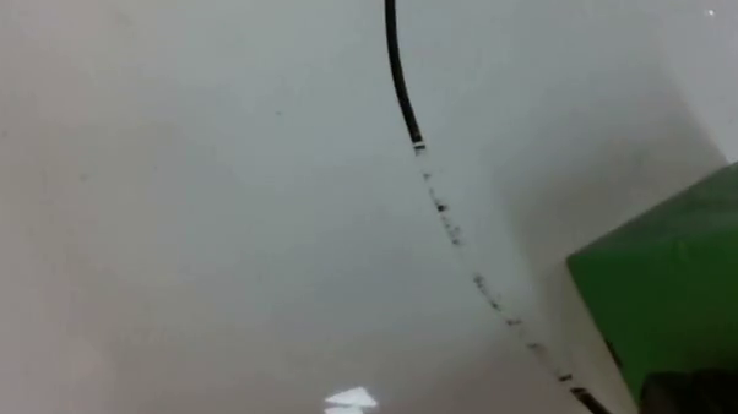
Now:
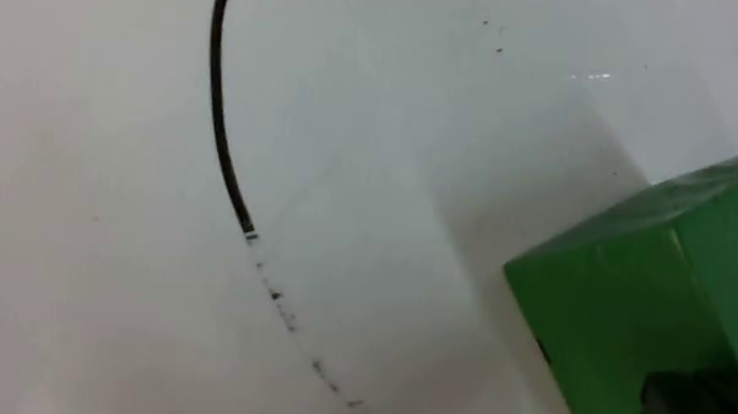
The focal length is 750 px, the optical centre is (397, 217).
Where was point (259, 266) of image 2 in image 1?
[426, 177]
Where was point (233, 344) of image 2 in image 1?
[399, 251]
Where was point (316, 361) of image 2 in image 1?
[478, 277]
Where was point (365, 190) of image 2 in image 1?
[530, 110]
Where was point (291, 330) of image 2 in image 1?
[455, 243]
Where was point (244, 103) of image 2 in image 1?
[417, 12]
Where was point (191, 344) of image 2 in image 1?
[360, 247]
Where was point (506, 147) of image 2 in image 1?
[672, 78]
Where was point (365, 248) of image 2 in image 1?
[528, 168]
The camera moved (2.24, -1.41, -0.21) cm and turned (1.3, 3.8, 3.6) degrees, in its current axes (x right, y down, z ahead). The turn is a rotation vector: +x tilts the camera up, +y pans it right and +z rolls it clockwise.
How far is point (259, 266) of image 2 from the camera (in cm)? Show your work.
Match in image 1: (426, 177)
Lens distortion: small
Without the rotation = (426, 177) rotated by (-1.3, -3.8, -3.6) degrees = (374, 194)
Disparity in x = 374 - 259 = 115 px
Pixels from centre = 374 - 397 = -23 px
Depth = (focal length * move right - pixels from centre * move ahead) / disparity = (750 * 2.24 - (-23) * (-0.21)) / 115 = (1680 - 4.83) / 115 = 1675.17 / 115 = 14.6 cm
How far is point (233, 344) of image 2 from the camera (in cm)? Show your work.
Match in image 1: (399, 251)
Lens distortion: small
Without the rotation = (399, 251) rotated by (-1.3, -3.8, -3.6) degrees = (352, 270)
Disparity in x = 352 - 233 = 119 px
Pixels from centre = 352 - 397 = -45 px
Depth = (focal length * move right - pixels from centre * move ahead) / disparity = (750 * 2.24 - (-45) * (-0.21)) / 119 = (1680 - 9.45) / 119 = 1670.55 / 119 = 14.0 cm
